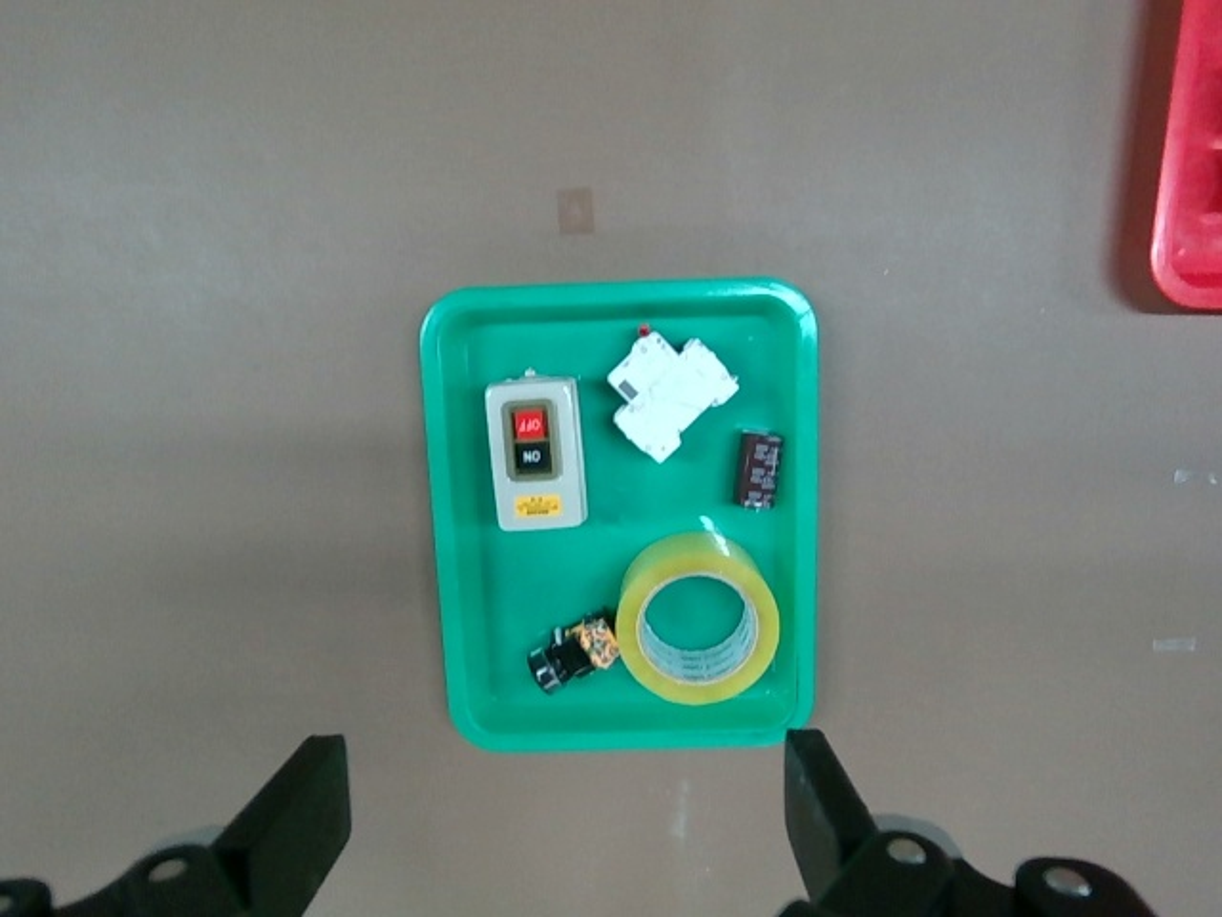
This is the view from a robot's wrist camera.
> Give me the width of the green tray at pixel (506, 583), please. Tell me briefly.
About 10.3 inches.
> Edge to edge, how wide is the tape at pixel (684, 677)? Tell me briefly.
Maybe 4.3 inches.
